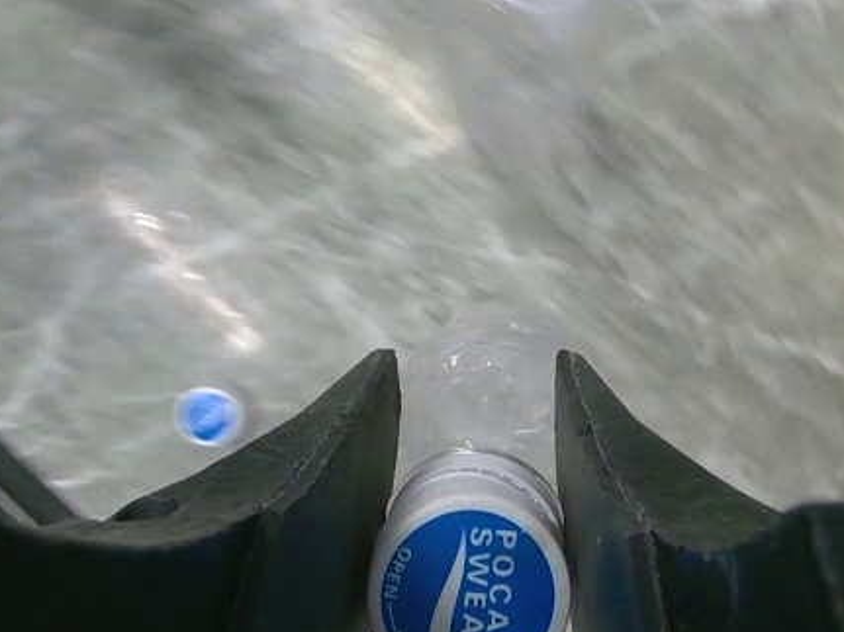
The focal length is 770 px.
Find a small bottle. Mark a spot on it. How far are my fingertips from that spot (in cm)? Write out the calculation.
Where the fingertips would meet: at (474, 371), depth ~ 14.9 cm
Small bottle: at (468, 572), depth ~ 10.5 cm
Ahead = object depth - fingertip depth = 10.5 - 14.9 = -4.4 cm
Right of the fingertips ~ 0.1 cm
Down from the fingertips ~ 2.2 cm
Total distance = sqrt(ahead**2 + right**2 + down**2) = sqrt((-4.4)**2 + 0.1**2 + 2.2**2) = 4.9 cm
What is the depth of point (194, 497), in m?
0.079
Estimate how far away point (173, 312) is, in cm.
39.1
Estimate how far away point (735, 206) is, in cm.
39.1
